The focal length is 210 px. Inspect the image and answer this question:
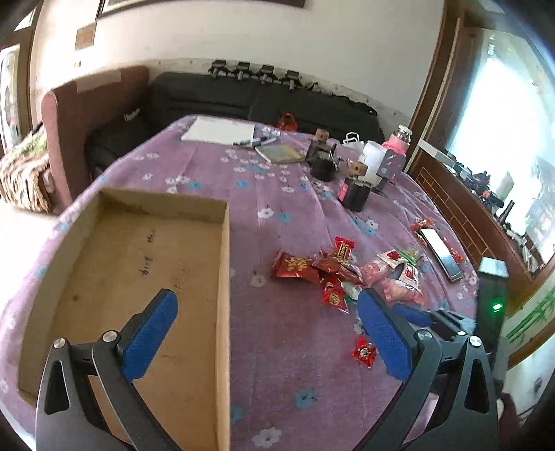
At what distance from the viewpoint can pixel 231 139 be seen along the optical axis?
536 millimetres

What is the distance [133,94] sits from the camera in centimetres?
113.8

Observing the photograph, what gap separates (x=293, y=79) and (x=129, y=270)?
1598 mm

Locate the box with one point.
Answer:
[222, 278]

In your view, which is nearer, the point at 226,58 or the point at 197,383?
the point at 197,383

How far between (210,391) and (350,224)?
13.36 inches

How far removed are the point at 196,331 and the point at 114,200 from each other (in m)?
0.223

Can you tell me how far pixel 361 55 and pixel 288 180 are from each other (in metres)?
1.703

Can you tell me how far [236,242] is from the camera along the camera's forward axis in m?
0.288

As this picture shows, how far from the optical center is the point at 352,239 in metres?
0.346

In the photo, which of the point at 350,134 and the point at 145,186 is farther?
the point at 350,134

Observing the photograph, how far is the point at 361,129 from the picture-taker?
1.422 meters

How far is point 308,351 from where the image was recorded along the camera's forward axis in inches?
7.76

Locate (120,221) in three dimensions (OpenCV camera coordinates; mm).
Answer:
(-210, -9, 255)

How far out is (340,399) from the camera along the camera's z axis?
15.8cm

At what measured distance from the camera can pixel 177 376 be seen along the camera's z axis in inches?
5.77

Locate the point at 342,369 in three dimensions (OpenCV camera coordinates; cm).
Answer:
(8.1, 15.3, 18.4)

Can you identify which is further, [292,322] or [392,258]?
[392,258]
